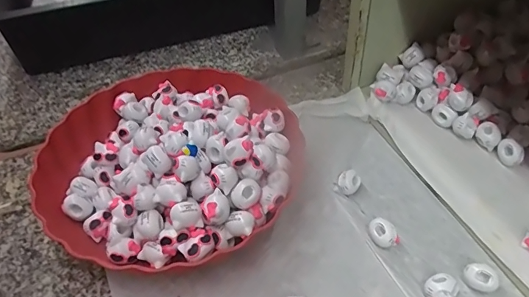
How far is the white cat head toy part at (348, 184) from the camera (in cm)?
41.4
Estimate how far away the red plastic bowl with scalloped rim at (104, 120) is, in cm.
41.7
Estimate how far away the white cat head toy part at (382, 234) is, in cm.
37.6
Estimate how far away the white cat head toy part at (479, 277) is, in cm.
34.3
